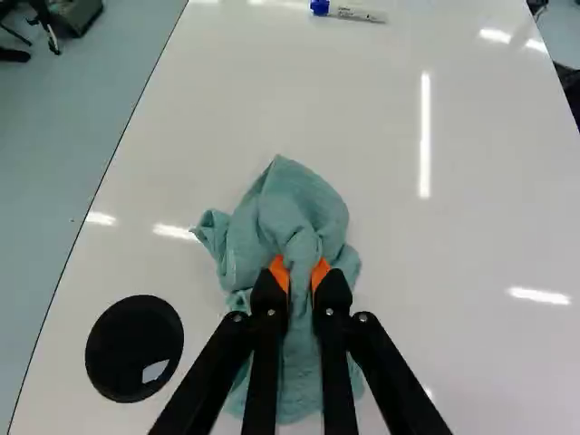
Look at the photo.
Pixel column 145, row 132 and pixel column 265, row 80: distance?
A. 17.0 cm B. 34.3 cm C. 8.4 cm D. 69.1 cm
A
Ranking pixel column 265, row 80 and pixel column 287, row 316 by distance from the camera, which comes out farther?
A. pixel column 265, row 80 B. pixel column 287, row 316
A
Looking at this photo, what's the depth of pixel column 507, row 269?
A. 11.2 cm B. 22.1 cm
B
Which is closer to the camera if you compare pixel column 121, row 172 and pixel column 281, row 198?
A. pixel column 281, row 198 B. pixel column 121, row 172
A
